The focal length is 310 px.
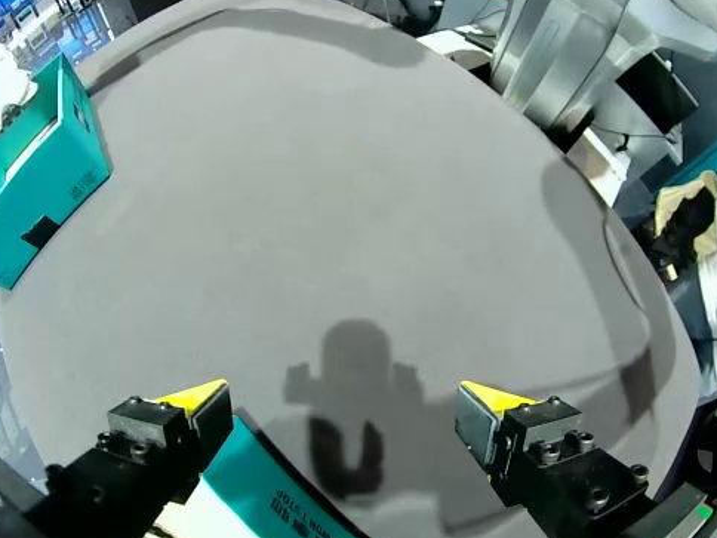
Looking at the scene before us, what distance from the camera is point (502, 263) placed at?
14.09 inches

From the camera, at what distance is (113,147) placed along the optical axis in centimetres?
37.6

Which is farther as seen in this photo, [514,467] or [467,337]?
[467,337]

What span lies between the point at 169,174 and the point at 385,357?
370 mm

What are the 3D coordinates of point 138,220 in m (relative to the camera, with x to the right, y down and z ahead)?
(-0.293, -0.067, 0.340)

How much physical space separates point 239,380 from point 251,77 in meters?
0.461

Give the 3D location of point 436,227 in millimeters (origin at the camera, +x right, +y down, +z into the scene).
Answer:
(93, -50, 366)

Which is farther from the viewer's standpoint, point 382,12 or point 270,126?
point 382,12

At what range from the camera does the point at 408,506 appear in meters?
0.262

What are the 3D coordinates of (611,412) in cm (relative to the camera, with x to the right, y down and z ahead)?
(36.0, 20.2, 30.2)

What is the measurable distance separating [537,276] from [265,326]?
0.332m

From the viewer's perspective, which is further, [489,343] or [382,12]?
[382,12]

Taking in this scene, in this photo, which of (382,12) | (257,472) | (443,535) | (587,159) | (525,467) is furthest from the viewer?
(382,12)

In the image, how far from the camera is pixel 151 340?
0.296 meters

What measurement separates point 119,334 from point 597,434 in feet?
2.091

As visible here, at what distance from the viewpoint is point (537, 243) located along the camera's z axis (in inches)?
14.62

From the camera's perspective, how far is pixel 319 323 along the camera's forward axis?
12.59 inches

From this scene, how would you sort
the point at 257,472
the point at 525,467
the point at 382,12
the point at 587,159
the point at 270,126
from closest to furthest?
the point at 525,467 → the point at 257,472 → the point at 270,126 → the point at 587,159 → the point at 382,12

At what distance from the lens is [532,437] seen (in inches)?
2.56

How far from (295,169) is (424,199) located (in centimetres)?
16.5

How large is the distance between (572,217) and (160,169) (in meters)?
0.610

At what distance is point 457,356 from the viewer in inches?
12.56

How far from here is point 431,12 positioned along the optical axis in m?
1.066
